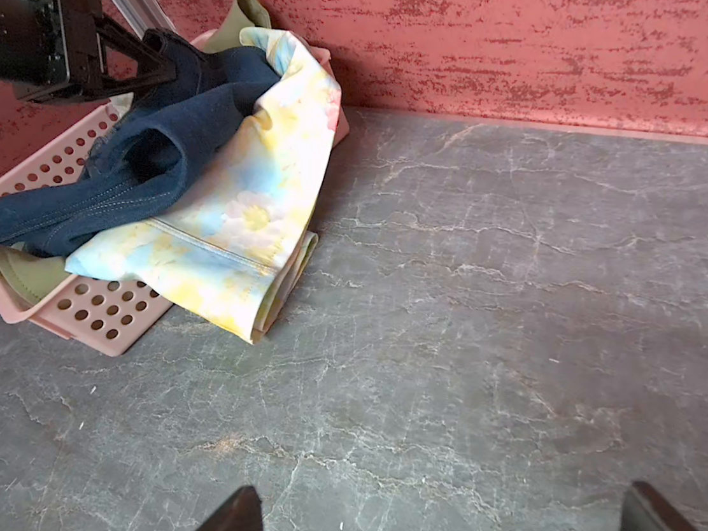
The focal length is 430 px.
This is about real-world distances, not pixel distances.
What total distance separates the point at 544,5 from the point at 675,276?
230 mm

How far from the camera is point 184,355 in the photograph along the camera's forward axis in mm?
396

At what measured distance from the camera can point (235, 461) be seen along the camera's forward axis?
316 millimetres

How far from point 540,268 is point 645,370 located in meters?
0.098

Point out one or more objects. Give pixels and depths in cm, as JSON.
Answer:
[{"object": "pink basket", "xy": [95, 305], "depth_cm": 39.3}, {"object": "tabletop", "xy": [558, 324], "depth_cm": 27.1}, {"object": "denim skirt", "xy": [129, 158], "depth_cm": 40.7}, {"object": "pastel skirt", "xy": [254, 184], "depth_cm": 39.4}]

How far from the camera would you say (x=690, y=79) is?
301 millimetres

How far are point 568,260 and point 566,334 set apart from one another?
5.9cm

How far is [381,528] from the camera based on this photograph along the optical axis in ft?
0.819

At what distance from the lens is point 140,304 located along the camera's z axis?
1.380 ft

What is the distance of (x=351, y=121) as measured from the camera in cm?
51.2

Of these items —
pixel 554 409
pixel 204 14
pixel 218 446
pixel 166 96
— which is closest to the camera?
pixel 554 409

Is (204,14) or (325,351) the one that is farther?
(204,14)

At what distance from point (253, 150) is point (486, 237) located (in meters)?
0.211

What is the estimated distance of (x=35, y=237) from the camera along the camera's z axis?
0.403m

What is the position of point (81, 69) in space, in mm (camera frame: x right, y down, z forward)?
(-190, -132, 352)

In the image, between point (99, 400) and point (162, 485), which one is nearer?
point (162, 485)

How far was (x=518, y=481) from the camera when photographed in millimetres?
230

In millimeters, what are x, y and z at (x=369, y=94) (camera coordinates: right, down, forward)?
(24, -199, 539)
